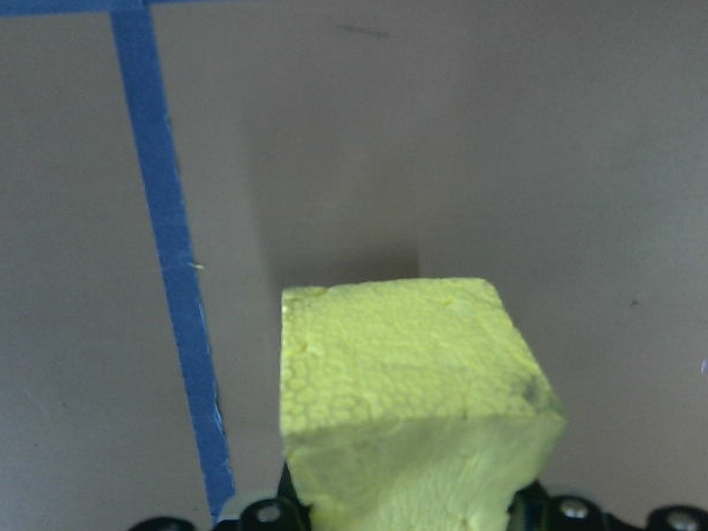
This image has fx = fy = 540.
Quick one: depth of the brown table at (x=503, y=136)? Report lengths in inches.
It's about 6.6 inches away.
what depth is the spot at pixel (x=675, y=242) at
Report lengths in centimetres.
It's about 19.0 centimetres away.
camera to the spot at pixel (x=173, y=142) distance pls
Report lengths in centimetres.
It's about 15.4 centimetres away.
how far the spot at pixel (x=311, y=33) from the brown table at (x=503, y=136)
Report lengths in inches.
Just about 2.6 inches.
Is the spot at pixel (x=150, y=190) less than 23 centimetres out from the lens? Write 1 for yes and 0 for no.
1
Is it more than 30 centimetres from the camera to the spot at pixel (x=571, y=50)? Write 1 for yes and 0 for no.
0
